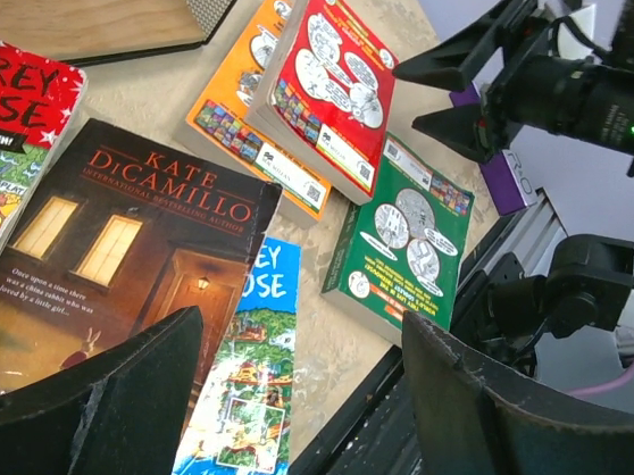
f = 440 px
Could you check which is nearer to the camera, the orange book at pixel [231, 94] or the point at [601, 469]?
[A] the orange book at pixel [231, 94] [B] the point at [601, 469]
[B]
distance from camera to the point at [461, 100]?
[A] 0.60 meters [B] 1.76 meters [C] 1.03 meters [D] 0.35 meters
[A]
Give the depth of the point at [7, 232] relative to the camera.
[A] 0.14 meters [B] 0.10 meters [C] 0.31 meters [D] 0.21 meters
[D]
Does the point at [310, 307] lie beyond 0.18 meters of the camera?
[A] Yes [B] No
[A]
Measure the straight-line distance from the point at [238, 473] to the orange book at pixel [231, 94].
[A] 0.27 meters [B] 0.15 meters
[A]
How far back from the lens is the point at [238, 473]?
[A] 0.40 meters [B] 0.26 meters
[B]
At what distance from the camera does the point at [386, 451] appear?
[A] 0.18 meters [B] 0.36 meters
[B]
